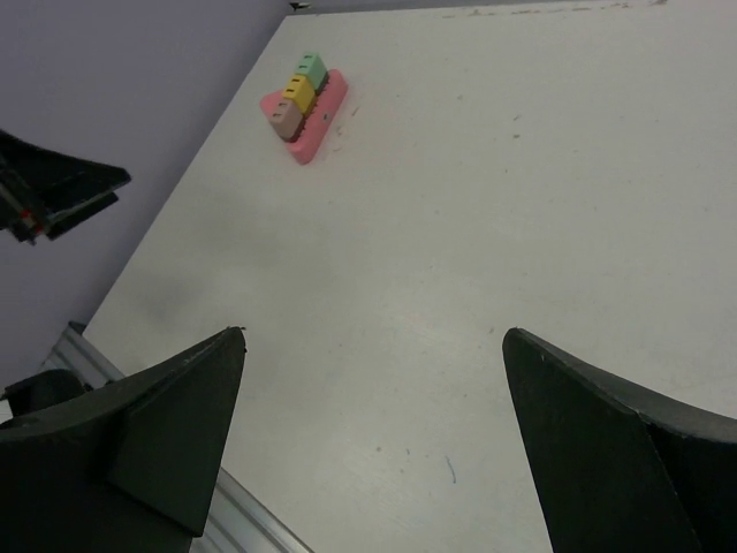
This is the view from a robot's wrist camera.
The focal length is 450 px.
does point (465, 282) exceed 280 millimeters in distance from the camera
yes
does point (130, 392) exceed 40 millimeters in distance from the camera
yes
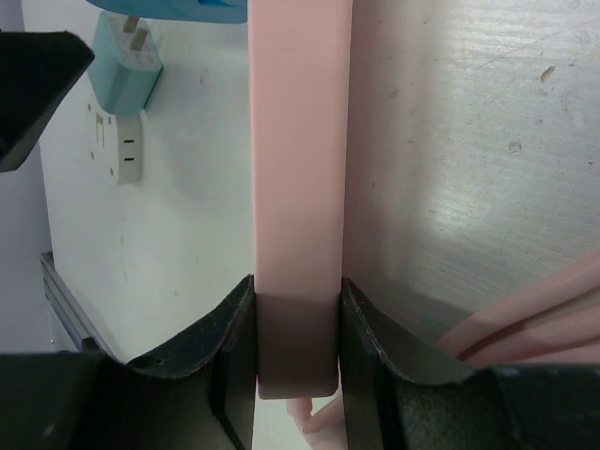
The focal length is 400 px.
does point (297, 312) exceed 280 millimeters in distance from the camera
no
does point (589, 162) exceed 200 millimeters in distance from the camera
no
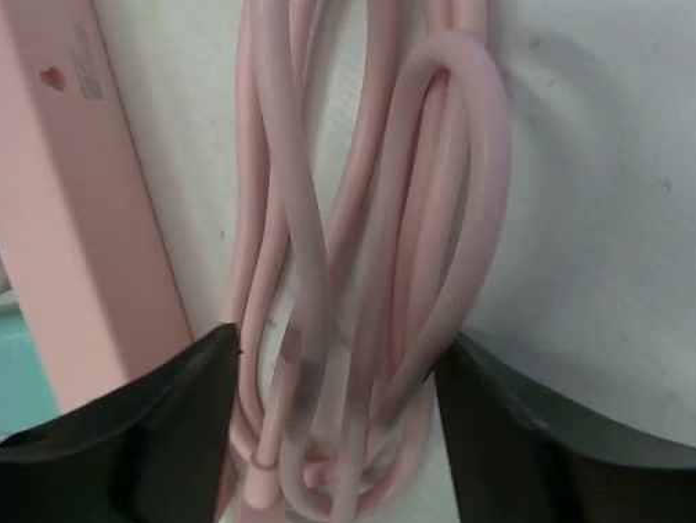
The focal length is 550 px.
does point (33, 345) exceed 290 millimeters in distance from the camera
no
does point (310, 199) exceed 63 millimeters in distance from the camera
yes
